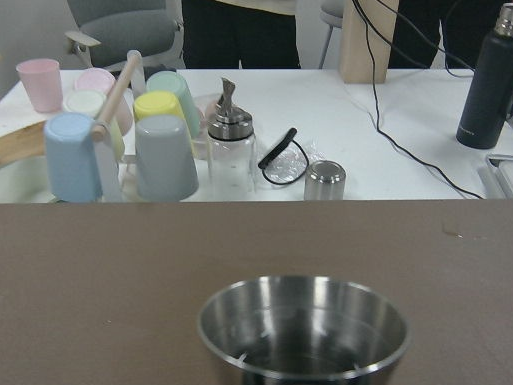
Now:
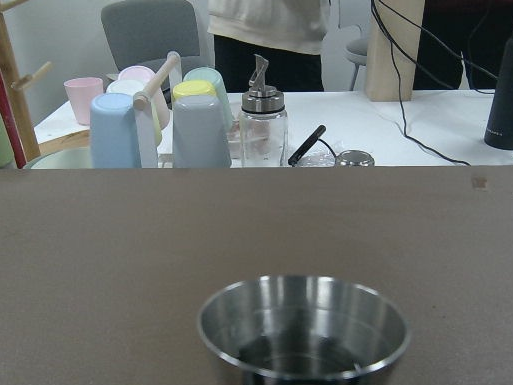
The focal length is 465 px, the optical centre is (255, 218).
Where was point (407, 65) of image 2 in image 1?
[382, 47]
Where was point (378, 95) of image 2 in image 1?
[352, 77]
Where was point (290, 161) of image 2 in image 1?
[260, 166]
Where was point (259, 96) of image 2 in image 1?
[226, 122]
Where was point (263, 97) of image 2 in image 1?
[231, 123]
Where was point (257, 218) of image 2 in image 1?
[224, 273]
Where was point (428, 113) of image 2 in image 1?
[402, 101]
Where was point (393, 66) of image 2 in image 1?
[368, 49]
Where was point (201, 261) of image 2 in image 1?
[166, 335]
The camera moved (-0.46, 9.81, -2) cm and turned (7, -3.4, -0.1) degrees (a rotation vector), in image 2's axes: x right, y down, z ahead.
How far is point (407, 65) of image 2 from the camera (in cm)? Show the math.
Same point in image 1: (382, 47)
Lens distortion: small
With the camera's turn undone = (382, 47) rotated by (-7, 3.4, 0.1) degrees = (407, 107)
Disparity in y = 107 - 65 = 42 px
Pixels from centre = 107 - 218 = -111 px
Depth = (focal length * move down - pixels from centre * move ahead) / disparity = (465 * 9.81 - (-111) * (-2)) / 42 = (4561.65 - 222) / 42 = 4339.65 / 42 = 103.3 cm
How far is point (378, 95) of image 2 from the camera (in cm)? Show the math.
Same point in image 1: (352, 77)
Lens distortion: small
With the camera's turn undone = (352, 77) rotated by (-7, 3.4, 0.1) degrees = (378, 136)
Disparity in y = 136 - 95 = 41 px
Pixels from centre = 136 - 218 = -82 px
Depth = (focal length * move down - pixels from centre * move ahead) / disparity = (465 * 9.81 - (-82) * (-2)) / 41 = (4561.65 - 164) / 41 = 4397.65 / 41 = 107.3 cm
